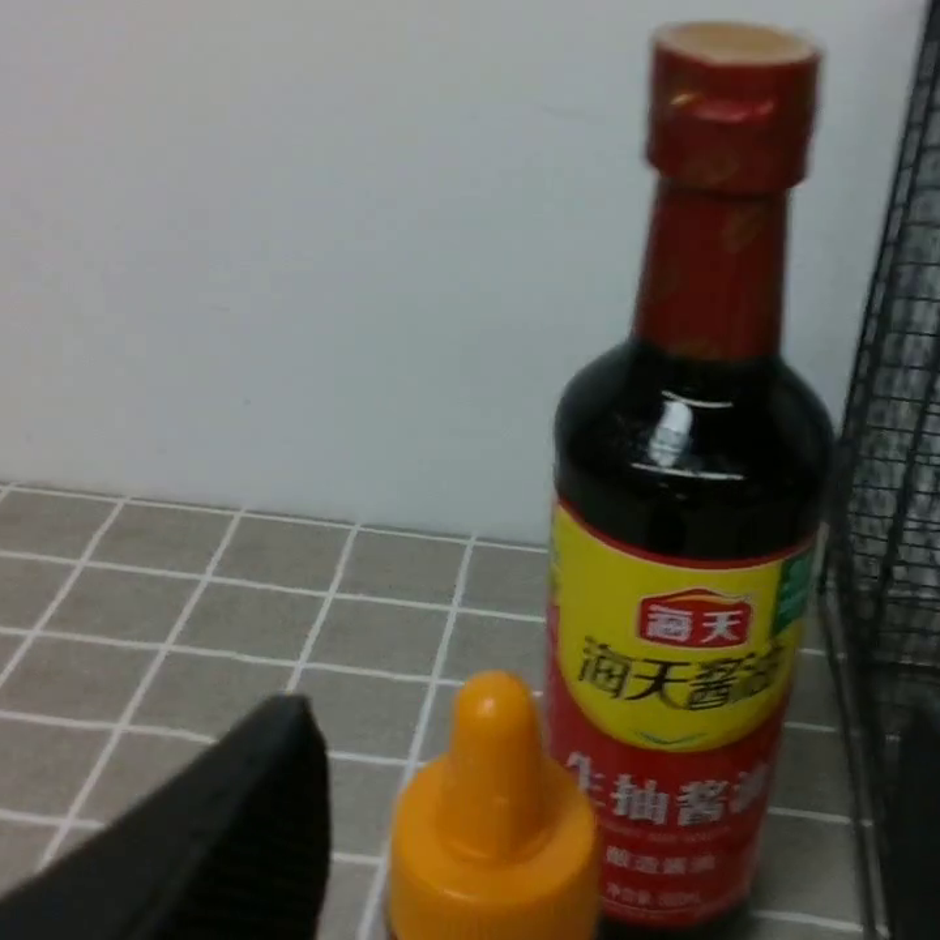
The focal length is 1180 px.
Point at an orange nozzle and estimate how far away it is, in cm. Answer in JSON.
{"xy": [492, 824], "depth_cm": 16.9}
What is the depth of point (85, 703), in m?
0.413
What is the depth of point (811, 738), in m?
0.428
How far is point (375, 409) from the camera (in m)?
0.474
